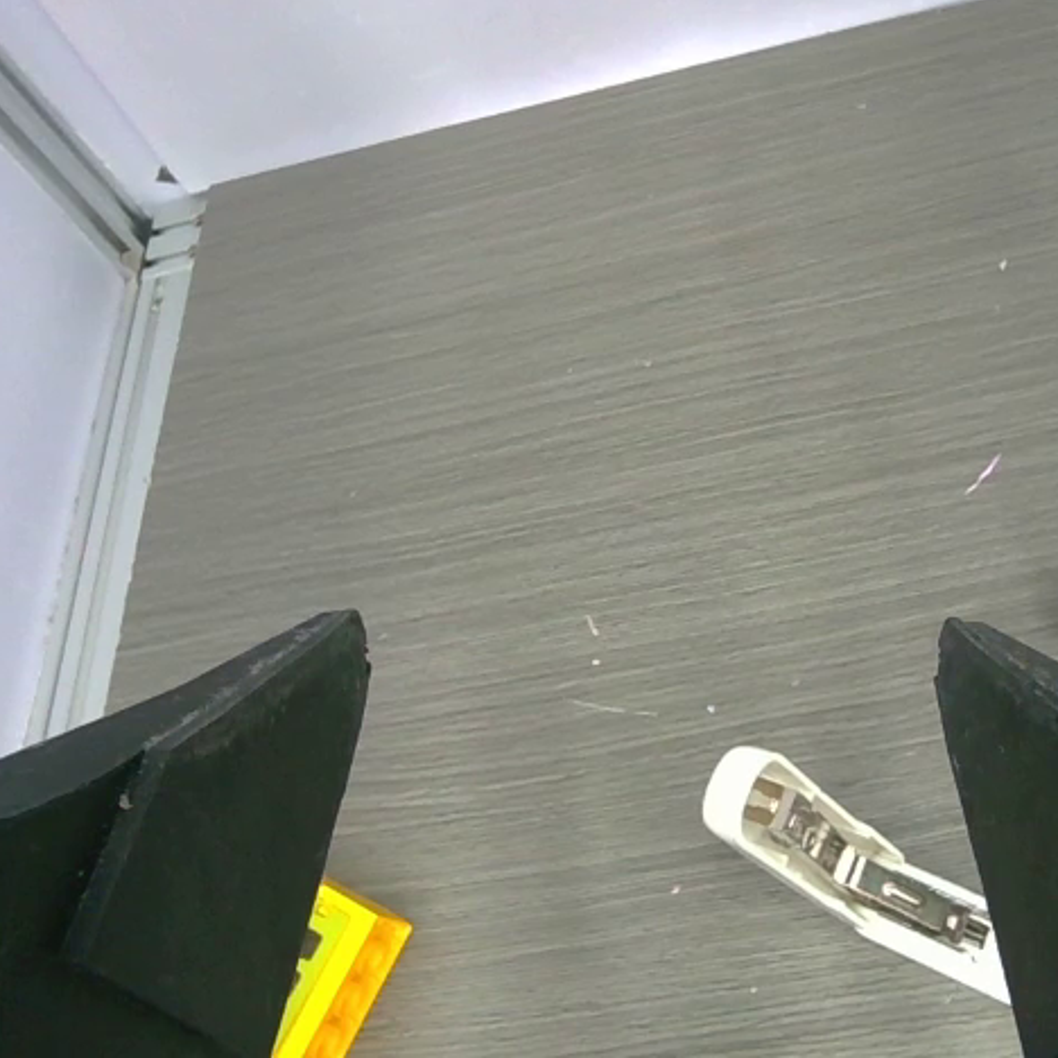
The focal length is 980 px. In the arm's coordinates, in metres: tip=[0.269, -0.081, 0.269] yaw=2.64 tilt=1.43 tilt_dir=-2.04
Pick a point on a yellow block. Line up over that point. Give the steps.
Yellow block: pixel (358, 934)
Where the gripper would land: (782, 926)
Offset right in the picture ≈ -0.153 m
Offset up in the picture ≈ -0.003 m
Picture right, in the arm's axes = (cos(yaw), sin(yaw)) = (cos(2.64), sin(2.64)) = (-0.877, 0.481)
Picture up, in the arm's axes = (-sin(yaw), cos(yaw)) = (-0.481, -0.877)
Move = offset right × picture right + offset up × picture up = -0.153 × (-0.877, 0.481) + (-0.003) × (-0.481, -0.877) = (0.136, -0.071) m
New position = tip + move = (0.269, -0.081) + (0.136, -0.071) = (0.405, -0.152) m
Distance to move = √(0.136² + (-0.071)²) = 0.153 m
Already lined up (within 0.02 m)? 0.153 ≥ 0.02, so no
